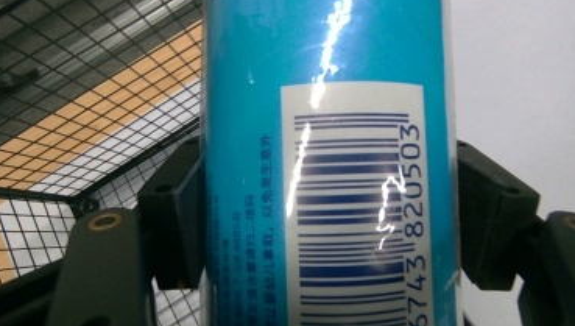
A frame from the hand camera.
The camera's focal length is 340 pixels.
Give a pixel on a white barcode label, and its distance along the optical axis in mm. x=351, y=212, 63 millimetres
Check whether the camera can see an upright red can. no
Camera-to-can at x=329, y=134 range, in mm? roughly 63 millimetres
